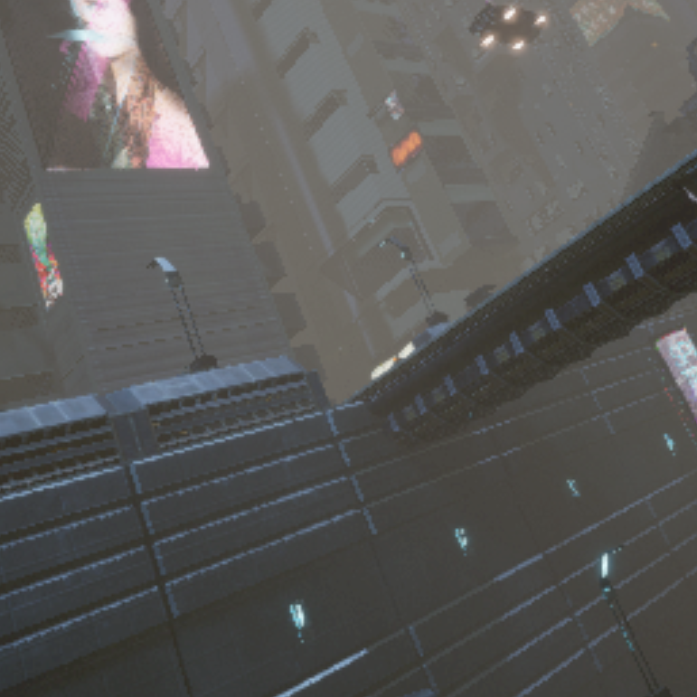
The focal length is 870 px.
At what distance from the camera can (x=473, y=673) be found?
81.3ft

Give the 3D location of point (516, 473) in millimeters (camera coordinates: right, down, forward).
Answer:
(5517, 3781, 28726)

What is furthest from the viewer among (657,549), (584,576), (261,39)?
(261,39)

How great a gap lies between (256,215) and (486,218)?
22.6m

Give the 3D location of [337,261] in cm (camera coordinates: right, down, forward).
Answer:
(-64, -705, 6682)

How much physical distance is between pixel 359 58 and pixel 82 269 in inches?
1448

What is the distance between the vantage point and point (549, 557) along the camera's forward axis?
28042 mm

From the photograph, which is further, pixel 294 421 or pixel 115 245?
pixel 115 245

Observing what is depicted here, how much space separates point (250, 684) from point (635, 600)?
1391 cm

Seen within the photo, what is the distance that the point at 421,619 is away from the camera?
24.5m

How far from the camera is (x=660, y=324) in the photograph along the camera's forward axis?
37.6 meters

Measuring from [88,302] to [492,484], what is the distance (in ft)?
58.2

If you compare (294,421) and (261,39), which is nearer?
(294,421)

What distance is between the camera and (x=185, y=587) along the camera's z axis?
21299 millimetres

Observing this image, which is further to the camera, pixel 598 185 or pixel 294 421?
pixel 598 185

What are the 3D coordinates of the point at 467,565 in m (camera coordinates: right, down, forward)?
(3.56, 6.00, 26.35)

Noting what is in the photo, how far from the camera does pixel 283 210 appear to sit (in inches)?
2762

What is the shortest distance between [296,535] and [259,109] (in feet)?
176

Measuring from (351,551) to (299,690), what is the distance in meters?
3.71

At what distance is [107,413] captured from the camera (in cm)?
2245

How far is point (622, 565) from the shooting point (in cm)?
2967

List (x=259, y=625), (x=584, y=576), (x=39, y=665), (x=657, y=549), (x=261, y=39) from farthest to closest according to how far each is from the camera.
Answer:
(x=261, y=39), (x=657, y=549), (x=584, y=576), (x=259, y=625), (x=39, y=665)

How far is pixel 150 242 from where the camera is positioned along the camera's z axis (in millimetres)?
38380
